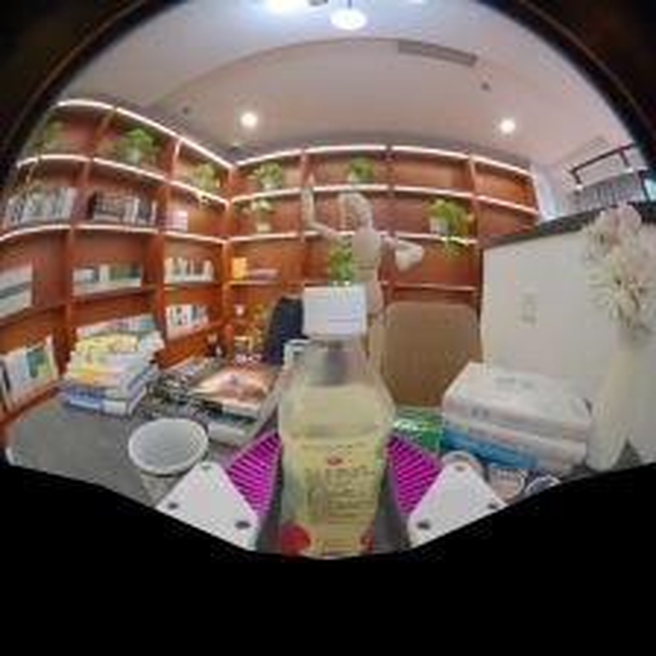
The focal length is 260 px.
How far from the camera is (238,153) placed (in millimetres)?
2086

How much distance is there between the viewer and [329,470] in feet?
0.357

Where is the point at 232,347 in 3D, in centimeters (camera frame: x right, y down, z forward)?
(-103.0, 21.7, 258.8)

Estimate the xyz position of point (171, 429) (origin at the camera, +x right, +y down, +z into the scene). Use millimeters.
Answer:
(-148, 96, 191)

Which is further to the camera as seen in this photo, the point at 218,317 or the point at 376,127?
the point at 218,317

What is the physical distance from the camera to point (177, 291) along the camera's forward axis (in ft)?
6.405

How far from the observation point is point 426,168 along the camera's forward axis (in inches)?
77.80

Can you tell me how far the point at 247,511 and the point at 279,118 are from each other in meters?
2.453

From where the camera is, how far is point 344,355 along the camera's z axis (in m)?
0.116

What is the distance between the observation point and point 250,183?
90.22 inches

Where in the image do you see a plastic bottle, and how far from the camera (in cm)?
(332, 434), 10.5 cm

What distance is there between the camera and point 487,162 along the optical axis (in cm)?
168.3

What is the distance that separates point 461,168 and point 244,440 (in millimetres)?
2736

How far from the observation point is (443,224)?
1891 millimetres

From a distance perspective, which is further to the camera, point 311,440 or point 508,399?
point 508,399

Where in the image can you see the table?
[74, 446]

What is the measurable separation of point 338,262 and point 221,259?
4.071 ft

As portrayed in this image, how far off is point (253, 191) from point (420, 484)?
2759 mm
